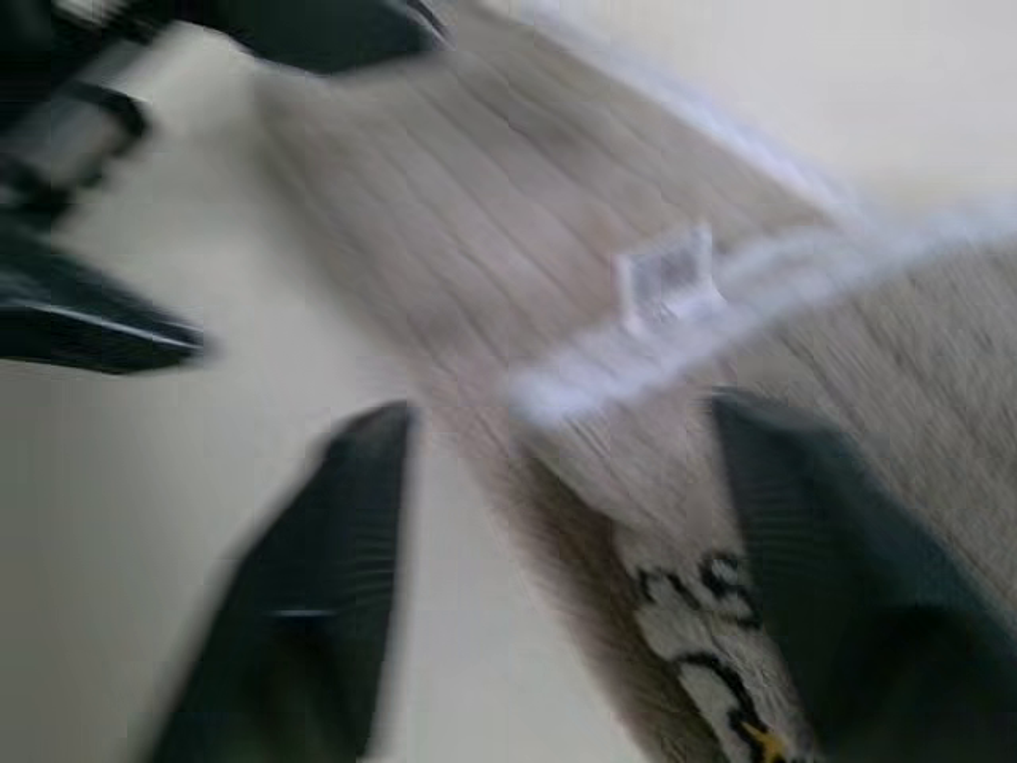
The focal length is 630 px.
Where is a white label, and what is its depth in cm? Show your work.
Position in the image: (665, 277)
Endpoints: (621, 292), (710, 268)
Size in pixels = sqrt((710 - 621)^2 + (292 - 268)^2) = 92 px
True size: about 2.0 cm
Depth = focal length * true size / size in pixels = 630 * 2.0 / 92 = 13.7 cm
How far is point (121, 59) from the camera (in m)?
0.134
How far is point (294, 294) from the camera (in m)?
0.188
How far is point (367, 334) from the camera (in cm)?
17.0
